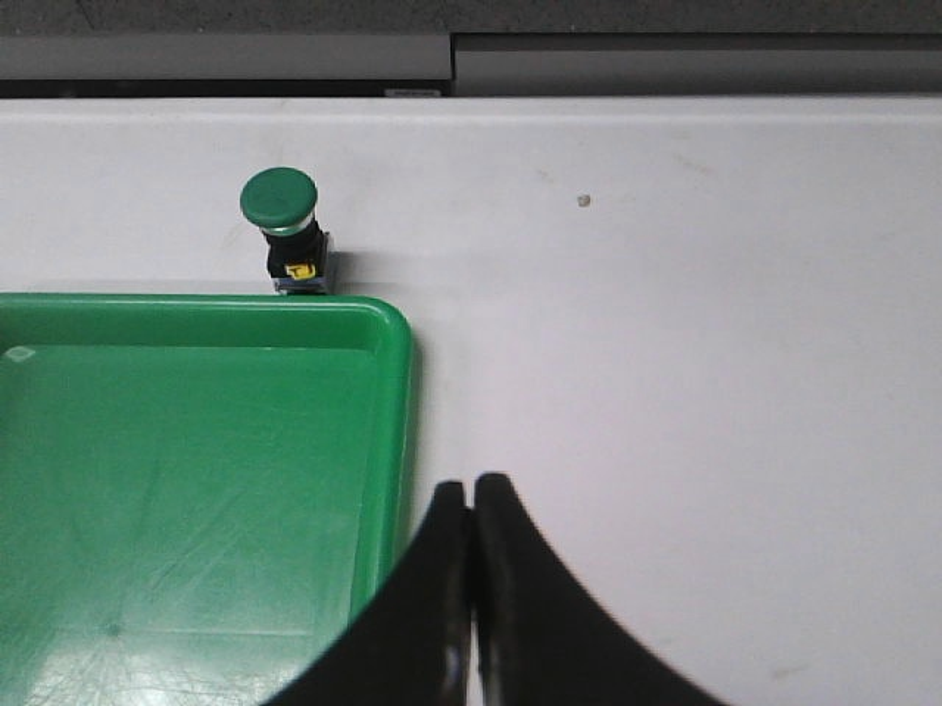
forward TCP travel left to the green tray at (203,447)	23.2 centimeters
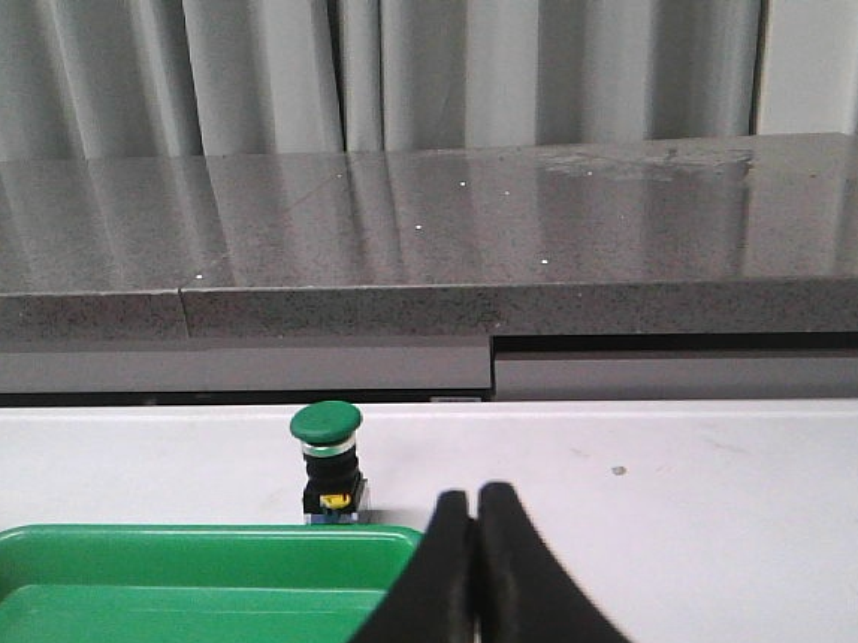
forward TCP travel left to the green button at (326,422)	25.6 centimeters
